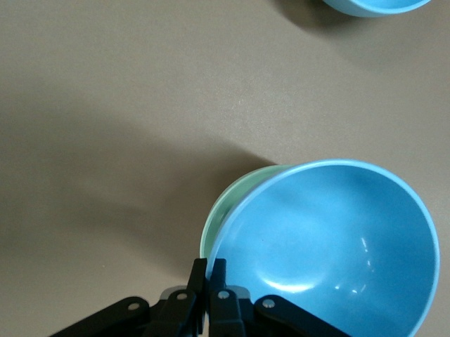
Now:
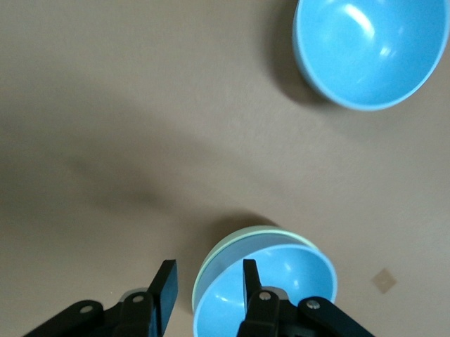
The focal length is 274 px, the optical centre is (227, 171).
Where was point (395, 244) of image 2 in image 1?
[417, 188]
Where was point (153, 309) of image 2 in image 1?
on the gripper
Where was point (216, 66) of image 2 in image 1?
out of view
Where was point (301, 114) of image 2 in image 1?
[308, 40]
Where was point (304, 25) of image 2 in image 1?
out of view
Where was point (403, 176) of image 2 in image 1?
[422, 110]
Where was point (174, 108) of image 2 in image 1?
[159, 37]
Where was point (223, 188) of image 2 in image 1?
[224, 132]
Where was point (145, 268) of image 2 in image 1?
[140, 234]
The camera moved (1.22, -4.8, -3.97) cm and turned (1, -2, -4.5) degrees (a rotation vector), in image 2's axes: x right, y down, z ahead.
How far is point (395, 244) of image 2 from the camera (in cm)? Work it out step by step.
Same point in image 1: (417, 188)
Lens distortion: small
With the camera's turn undone = (417, 188) rotated by (-1, 2, 4.5) degrees = (430, 209)
Parallax in x = 430 − 395 = 35 px
Pixels from centre = 430 − 227 = 203 px
Depth = (focal length × move right − pixels from centre × move ahead) / parallax = (274 × 1.22 − 203 × (-3.97)) / 35 = (334.28 − (-805.91)) / 35 = 1140.19 / 35 = 32.6 cm
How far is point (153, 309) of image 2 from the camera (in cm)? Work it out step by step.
Same point in image 1: it moves with the camera, so can't triangulate
Depth by eye ≈ 11.4 cm
